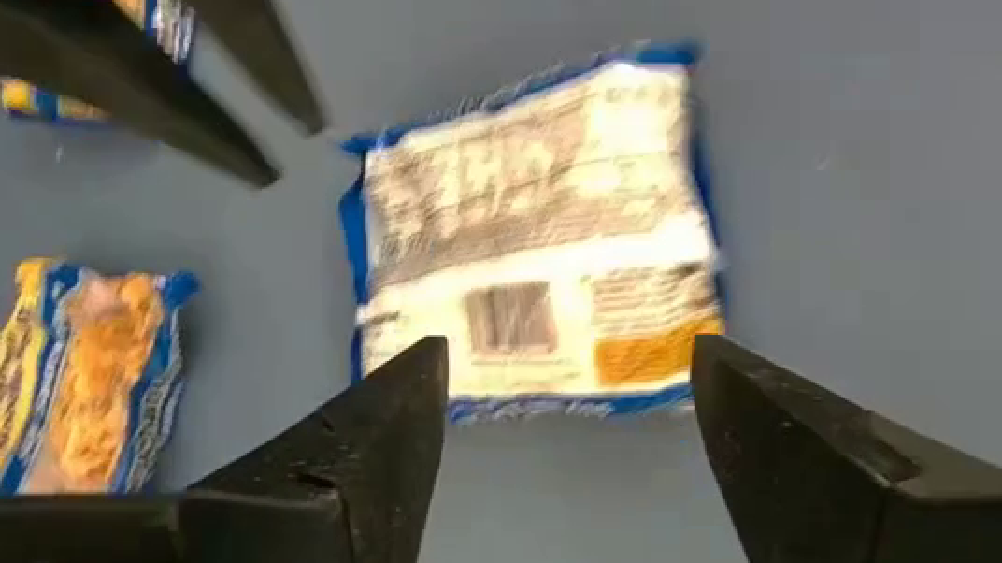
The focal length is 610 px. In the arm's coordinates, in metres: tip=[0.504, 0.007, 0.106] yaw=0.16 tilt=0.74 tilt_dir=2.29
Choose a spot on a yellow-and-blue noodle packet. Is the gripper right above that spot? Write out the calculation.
Yellow-and-blue noodle packet: at (71, 427)
Where the gripper would land: (667, 384)
Error right in the image ≈ -0.244 m
Error up in the image ≈ -0.014 m
Image right, in the arm's axes = (cos(yaw), sin(yaw)) = (cos(0.16), sin(0.16)) = (0.987, 0.159)
Image up, in the arm's axes = (-sin(yaw), cos(yaw)) = (-0.159, 0.987)
Move = error right · image right + error up · image up = -0.244 · (0.987, 0.159) + (-0.014) · (-0.159, 0.987) = (-0.239, -0.053) m
New position = tip + move = (0.504, 0.007) + (-0.239, -0.053) = (0.265, -0.046) m
Length of the move = √((-0.239)² + (-0.053)²) = 0.245 m
Lined up (within 0.02 m)? 0.245 ≥ 0.02, so no
